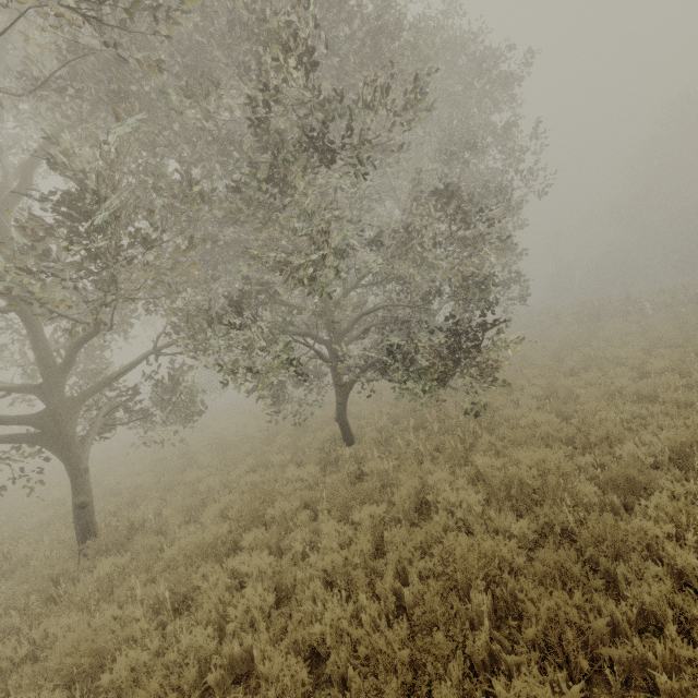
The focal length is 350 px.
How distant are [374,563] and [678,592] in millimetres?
3339

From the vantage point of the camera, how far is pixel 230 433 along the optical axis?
15.9m

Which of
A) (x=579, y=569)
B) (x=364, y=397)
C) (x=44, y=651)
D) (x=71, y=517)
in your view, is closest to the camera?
(x=579, y=569)

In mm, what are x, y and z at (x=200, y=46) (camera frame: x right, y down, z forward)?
(-2719, -5528, 6375)

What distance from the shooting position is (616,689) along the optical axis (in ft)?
9.55

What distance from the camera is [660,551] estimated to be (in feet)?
12.5

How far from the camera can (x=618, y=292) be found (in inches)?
1357

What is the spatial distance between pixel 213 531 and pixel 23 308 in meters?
5.66

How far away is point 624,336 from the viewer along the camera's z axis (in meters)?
15.9

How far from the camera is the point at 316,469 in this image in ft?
27.5

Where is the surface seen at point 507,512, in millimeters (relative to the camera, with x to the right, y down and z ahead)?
(2375, 2440, 5223)

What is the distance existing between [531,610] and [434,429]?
601 cm

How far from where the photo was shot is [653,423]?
657 centimetres

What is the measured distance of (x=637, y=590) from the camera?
3391 millimetres

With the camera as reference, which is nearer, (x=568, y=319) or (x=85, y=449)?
(x=85, y=449)

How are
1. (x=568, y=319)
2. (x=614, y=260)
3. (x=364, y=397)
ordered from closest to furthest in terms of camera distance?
(x=364, y=397) → (x=568, y=319) → (x=614, y=260)

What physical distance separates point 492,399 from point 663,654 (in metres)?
8.47

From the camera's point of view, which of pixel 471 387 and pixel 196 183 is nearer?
pixel 196 183

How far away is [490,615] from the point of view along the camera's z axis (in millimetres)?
3744

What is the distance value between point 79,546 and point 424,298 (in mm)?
9575

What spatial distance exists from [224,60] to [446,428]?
8.93 m

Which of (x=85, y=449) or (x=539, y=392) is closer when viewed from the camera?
(x=85, y=449)

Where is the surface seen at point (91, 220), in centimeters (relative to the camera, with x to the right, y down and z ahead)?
(-323, -161, 438)
